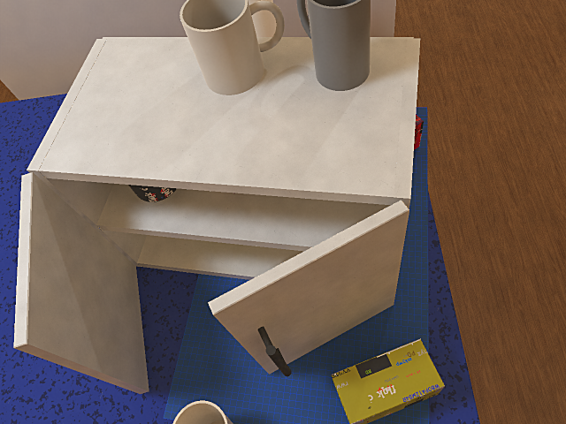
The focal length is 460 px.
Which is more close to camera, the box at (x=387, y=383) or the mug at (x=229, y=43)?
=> The mug
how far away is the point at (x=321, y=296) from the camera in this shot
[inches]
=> 20.7 inches
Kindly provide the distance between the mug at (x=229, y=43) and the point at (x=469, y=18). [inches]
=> 80.3 inches
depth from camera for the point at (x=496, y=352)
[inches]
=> 56.1 inches
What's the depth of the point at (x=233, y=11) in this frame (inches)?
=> 21.5 inches
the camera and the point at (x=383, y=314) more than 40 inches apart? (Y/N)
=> N
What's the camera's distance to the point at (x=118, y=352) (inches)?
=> 25.0 inches
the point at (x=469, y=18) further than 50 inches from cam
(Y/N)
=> Y
